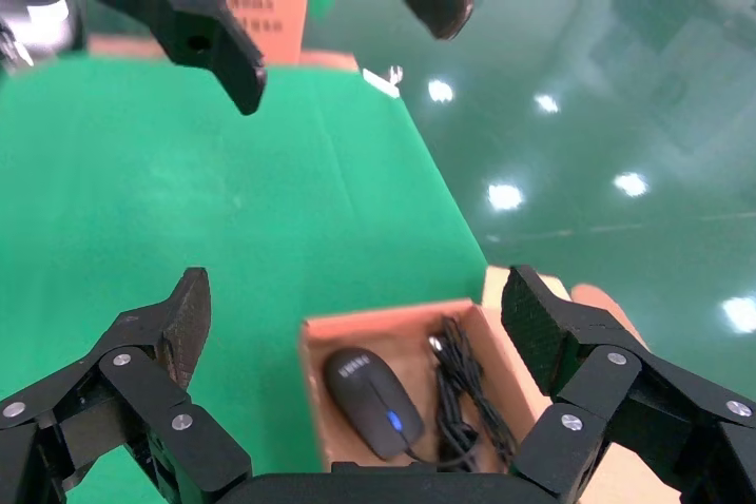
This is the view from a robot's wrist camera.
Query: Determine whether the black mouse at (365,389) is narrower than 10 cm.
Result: yes
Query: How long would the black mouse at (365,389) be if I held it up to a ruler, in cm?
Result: 9.6 cm
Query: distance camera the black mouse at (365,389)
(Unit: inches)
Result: 14.8 in
